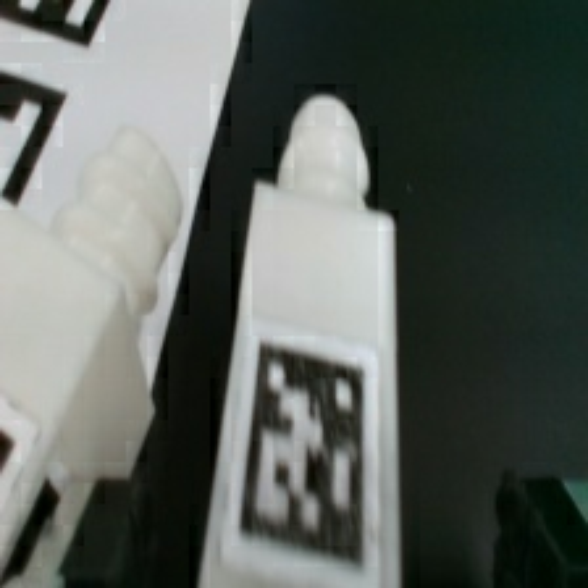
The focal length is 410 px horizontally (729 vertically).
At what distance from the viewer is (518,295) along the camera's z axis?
12.3 centimetres

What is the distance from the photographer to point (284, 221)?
8.6 cm

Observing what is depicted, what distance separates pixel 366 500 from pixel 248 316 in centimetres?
2.8

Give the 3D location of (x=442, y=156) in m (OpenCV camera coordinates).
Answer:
(0.049, -0.025, 0.141)

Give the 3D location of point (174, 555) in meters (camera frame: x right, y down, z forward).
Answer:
(-0.027, 0.033, 0.091)

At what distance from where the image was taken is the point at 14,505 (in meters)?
0.066

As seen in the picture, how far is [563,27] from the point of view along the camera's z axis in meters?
0.173

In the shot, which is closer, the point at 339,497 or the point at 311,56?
the point at 339,497

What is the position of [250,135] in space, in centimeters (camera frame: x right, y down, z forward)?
(-1.6, -2.9, 13.8)

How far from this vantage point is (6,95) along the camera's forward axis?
134 mm

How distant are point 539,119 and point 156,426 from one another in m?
0.142

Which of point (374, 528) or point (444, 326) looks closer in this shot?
point (374, 528)

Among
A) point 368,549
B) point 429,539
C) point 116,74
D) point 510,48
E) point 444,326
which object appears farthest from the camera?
point 510,48

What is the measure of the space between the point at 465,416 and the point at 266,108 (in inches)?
3.30

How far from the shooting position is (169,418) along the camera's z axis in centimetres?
10.2

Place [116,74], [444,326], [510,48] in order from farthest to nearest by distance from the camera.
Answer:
[510,48] > [116,74] > [444,326]

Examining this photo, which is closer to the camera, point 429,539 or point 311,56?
point 429,539

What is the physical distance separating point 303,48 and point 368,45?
0.084 ft

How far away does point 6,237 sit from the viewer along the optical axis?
74mm

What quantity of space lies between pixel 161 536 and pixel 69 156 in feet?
0.250

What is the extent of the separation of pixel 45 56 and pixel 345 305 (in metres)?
0.124

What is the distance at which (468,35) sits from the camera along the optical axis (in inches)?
6.53

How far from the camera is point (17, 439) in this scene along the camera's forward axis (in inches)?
2.69
